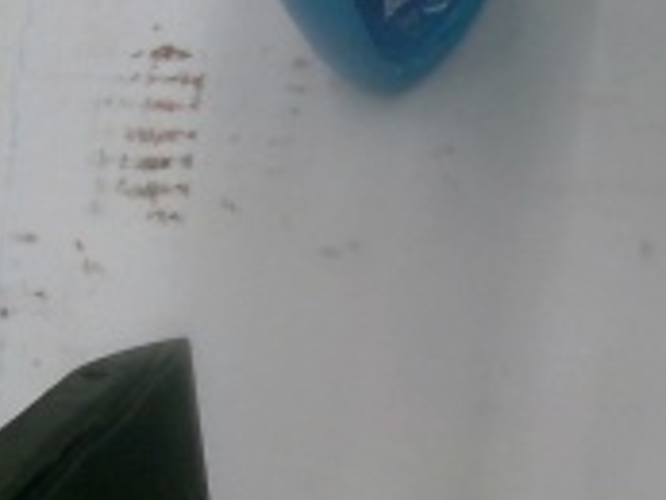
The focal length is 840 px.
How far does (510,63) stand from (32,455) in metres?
0.29

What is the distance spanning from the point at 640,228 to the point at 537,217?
1.59 inches

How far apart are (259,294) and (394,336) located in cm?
5.7

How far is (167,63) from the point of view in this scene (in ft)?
1.19

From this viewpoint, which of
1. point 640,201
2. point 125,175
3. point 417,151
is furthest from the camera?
point 125,175

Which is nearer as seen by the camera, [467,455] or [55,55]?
[467,455]

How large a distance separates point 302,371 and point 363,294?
0.128 feet

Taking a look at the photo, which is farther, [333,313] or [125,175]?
[125,175]

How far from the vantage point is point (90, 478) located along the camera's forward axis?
0.249 feet

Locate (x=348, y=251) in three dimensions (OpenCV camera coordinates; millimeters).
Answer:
(7, 1, 336)

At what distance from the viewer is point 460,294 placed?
323 mm

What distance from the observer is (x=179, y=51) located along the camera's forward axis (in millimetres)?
362

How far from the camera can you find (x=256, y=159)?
0.35 meters

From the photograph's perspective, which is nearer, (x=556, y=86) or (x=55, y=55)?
(x=556, y=86)

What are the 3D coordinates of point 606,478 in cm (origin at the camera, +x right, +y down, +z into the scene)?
(10.4, 8.7, 30.2)

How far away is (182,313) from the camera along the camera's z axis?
0.35m

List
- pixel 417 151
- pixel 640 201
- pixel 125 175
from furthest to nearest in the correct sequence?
pixel 125 175 → pixel 417 151 → pixel 640 201

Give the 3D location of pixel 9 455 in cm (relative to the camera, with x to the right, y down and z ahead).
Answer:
(-2.7, 1.8, 7.5)

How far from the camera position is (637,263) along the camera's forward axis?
0.31 metres

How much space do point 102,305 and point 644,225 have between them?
0.22 metres

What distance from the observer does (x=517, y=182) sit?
32.3 cm

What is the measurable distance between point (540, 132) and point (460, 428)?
0.12m

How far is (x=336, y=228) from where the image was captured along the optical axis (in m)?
0.34
